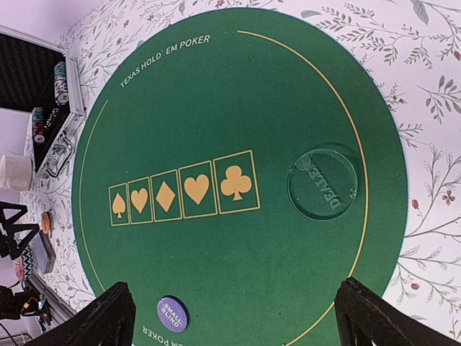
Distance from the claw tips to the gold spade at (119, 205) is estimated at 26.9 centimetres.
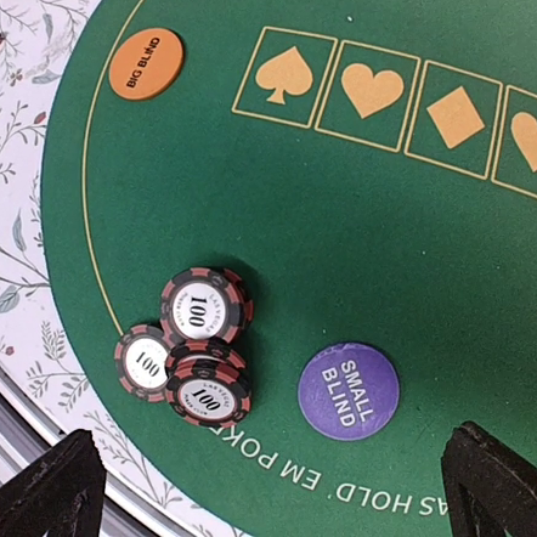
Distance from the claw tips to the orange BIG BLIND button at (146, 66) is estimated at 21.3 centimetres.
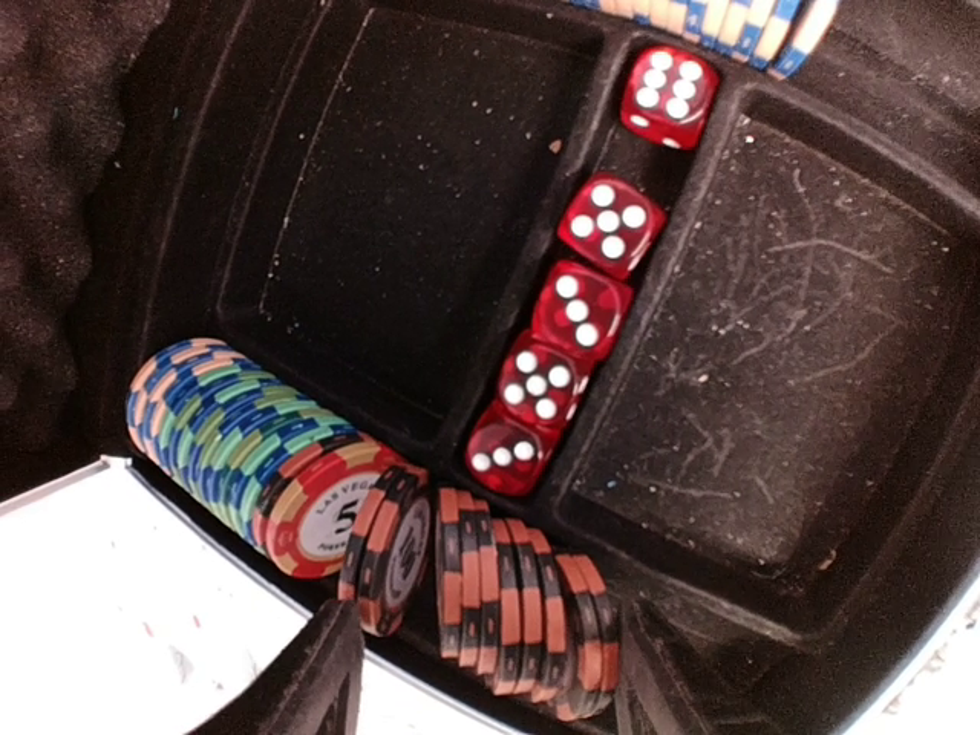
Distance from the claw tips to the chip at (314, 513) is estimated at 4.3 centimetres.
